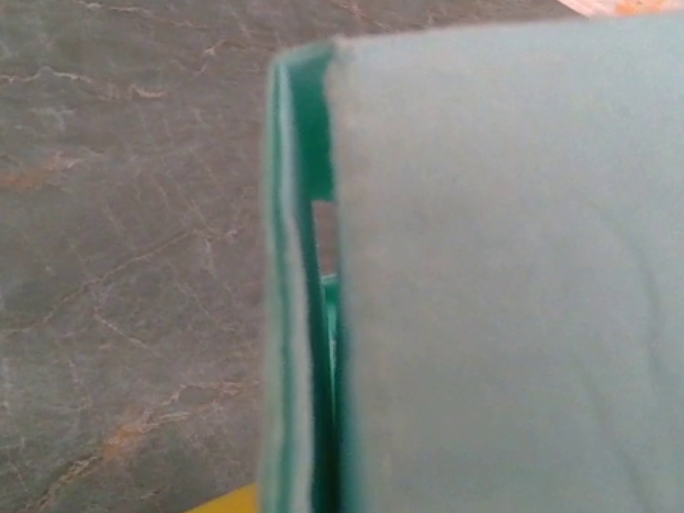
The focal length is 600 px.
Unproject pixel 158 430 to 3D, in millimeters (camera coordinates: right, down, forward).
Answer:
(-67, 63, 214)

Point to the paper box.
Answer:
(574, 348)

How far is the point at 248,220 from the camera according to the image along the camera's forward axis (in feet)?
0.868

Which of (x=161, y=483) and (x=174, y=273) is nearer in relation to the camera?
(x=161, y=483)

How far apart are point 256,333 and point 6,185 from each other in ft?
0.357

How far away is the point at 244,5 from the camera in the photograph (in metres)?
0.301

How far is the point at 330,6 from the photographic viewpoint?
0.340 meters

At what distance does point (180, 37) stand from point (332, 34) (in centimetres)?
9.5

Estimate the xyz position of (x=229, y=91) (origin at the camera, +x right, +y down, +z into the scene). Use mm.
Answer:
(-53, -77, 279)

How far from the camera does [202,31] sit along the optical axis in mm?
280

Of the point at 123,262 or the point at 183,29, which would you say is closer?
the point at 123,262

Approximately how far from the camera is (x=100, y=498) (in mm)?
197

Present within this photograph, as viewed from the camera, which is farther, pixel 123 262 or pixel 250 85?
pixel 250 85

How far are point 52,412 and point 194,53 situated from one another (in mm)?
168

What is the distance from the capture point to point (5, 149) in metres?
0.212

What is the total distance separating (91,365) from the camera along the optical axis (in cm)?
20.8

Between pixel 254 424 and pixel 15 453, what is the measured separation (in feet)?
0.281

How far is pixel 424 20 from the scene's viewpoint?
390 millimetres
